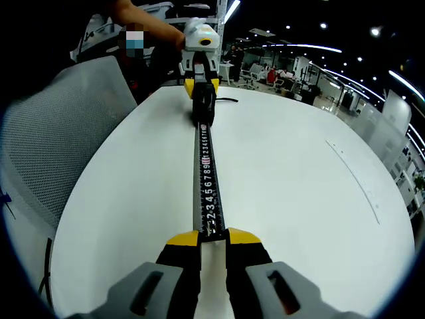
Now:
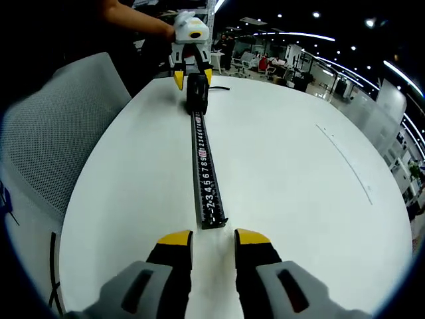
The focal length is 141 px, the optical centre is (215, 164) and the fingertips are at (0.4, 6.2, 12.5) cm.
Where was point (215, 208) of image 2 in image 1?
[215, 219]
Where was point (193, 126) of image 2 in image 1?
[198, 135]
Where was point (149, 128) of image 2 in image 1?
[152, 137]
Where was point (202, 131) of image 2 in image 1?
[207, 139]
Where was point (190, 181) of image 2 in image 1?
[190, 190]
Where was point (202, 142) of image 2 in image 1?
[207, 149]
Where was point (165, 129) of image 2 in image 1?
[170, 137]
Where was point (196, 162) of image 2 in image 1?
[198, 170]
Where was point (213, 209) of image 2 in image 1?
[214, 220]
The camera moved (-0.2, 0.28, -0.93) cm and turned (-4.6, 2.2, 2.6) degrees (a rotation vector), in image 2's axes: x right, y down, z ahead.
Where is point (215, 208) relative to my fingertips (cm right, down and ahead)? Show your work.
In image 1: (215, 219)
Lens distortion: small
Corrected for the turn = (215, 219) rotated by (4.6, -2.2, -2.6) degrees = (212, 206)
Parallax in x = 212 − 215 = -3 px, too small to triangulate
Depth ≈ 13.4 cm
Right of the camera ≈ 0.0 cm
Down from the camera ≈ 4.4 cm
Offset = (right, down, depth) − fingertips = (0.0, 4.4, 13.4) − (0.4, 6.2, 12.5) = (-0.4, -1.8, 0.9) cm
Would the fingertips close on that exact spot? maybe
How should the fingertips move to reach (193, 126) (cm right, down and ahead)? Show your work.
In image 1: (198, 135)
Lens distortion: small
Corrected for the turn = (198, 135) rotated by (4.6, -2.2, -2.6) degrees = (190, 124)
Parallax in x = 190 − 193 = -3 px, too small to triangulate
Depth ≈ 24.3 cm
Right of the camera ≈ -3.9 cm
Down from the camera ≈ -6.7 cm
Offset = (right, down, depth) − fingertips = (-3.9, -6.7, 24.3) − (0.4, 6.2, 12.5) = (-4.3, -12.9, 11.8) cm
Would the fingertips close on that exact spot? no
